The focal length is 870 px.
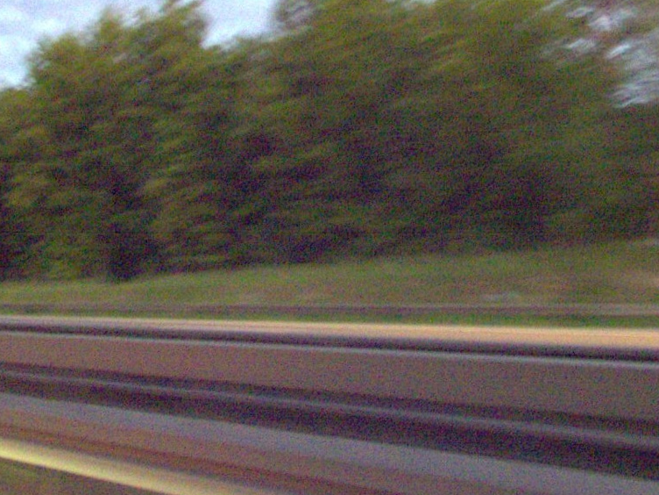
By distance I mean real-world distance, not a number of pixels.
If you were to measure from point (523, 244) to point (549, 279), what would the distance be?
7.18 meters

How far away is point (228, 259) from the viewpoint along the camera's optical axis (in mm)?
52328

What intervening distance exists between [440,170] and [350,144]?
6.43 metres

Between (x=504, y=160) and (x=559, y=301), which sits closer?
(x=559, y=301)

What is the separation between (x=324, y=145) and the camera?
45879 millimetres

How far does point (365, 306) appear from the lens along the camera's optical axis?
38.2 m

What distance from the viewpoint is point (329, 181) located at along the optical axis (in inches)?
1798

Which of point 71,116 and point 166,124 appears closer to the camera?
point 166,124

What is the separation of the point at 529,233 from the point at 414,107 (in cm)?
1001

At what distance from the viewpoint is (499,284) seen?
35096 mm

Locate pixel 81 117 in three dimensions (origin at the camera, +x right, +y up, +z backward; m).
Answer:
(-17.99, 9.17, -62.94)

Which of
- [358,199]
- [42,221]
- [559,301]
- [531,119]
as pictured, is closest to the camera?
[559,301]

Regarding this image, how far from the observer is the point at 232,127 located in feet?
171

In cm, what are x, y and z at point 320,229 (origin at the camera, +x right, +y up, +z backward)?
(-53, 93, -4619)

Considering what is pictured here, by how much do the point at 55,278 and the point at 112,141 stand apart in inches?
432

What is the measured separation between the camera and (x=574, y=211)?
1356 inches

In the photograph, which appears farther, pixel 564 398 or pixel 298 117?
pixel 298 117

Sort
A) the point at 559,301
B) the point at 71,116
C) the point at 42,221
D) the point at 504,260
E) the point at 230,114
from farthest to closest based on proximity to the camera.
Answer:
1. the point at 42,221
2. the point at 71,116
3. the point at 230,114
4. the point at 504,260
5. the point at 559,301

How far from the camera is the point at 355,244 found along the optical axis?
149 feet

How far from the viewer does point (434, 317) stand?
35055 millimetres

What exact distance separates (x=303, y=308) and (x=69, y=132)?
38.8 meters

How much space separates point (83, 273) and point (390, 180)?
25.9 m

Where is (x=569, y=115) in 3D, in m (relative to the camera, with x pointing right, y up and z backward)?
(11.65, 6.25, -43.55)
